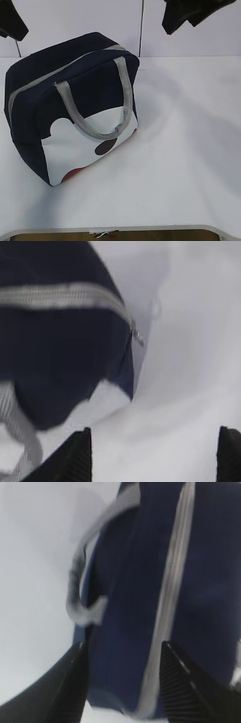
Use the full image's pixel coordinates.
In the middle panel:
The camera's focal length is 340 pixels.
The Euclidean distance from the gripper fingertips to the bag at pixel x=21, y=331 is 10 centimeters.
